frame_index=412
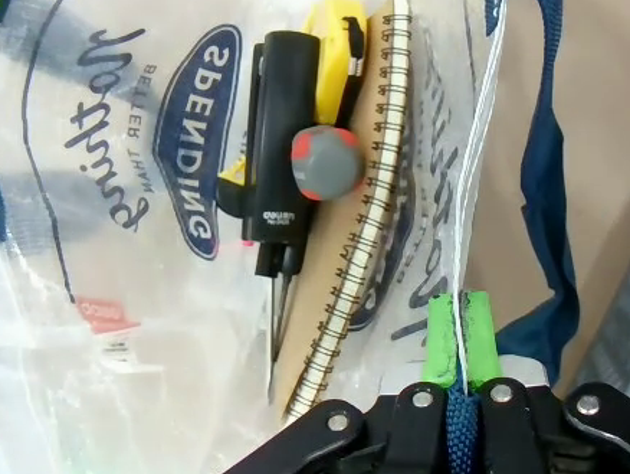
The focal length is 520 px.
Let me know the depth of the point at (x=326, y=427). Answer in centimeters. 9.8 centimeters
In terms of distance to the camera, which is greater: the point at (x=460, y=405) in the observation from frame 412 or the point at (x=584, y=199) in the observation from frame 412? The point at (x=584, y=199) in the observation from frame 412
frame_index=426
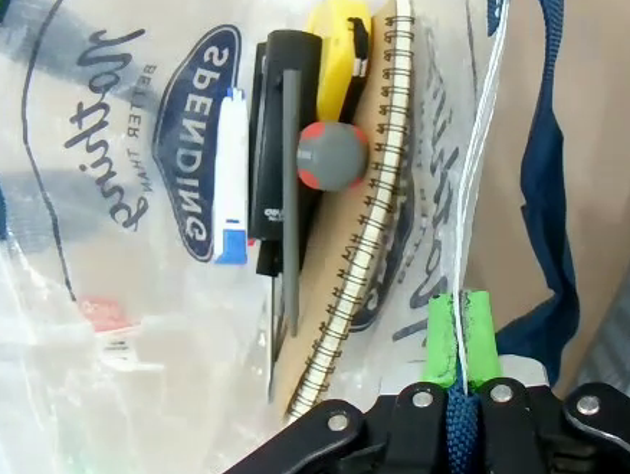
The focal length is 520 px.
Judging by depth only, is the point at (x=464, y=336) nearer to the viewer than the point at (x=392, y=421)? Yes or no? No
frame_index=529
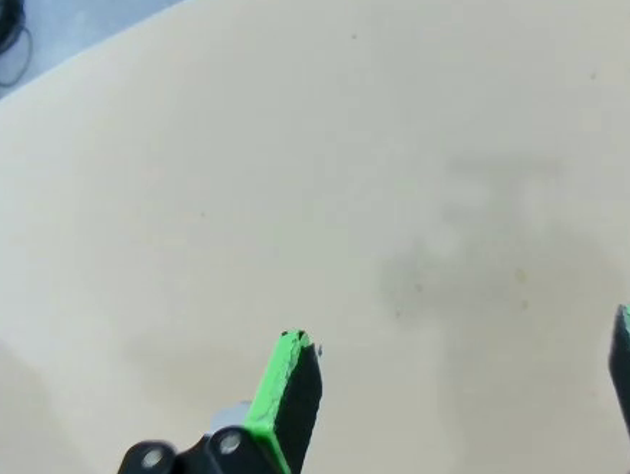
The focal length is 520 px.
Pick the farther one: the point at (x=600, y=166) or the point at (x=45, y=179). The point at (x=45, y=179)
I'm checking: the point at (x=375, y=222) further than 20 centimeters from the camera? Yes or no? Yes
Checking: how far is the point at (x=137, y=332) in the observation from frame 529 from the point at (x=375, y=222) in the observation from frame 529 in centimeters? 23.3 centimeters
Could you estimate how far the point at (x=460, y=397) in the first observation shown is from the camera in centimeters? 10.5 centimeters
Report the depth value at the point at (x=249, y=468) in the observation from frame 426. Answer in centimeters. 8.6 centimeters
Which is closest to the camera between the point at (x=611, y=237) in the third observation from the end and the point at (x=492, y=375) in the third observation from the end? The point at (x=492, y=375) in the third observation from the end
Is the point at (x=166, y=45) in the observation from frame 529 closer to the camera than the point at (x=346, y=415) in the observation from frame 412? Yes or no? No
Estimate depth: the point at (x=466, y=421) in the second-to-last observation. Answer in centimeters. 9.8 centimeters
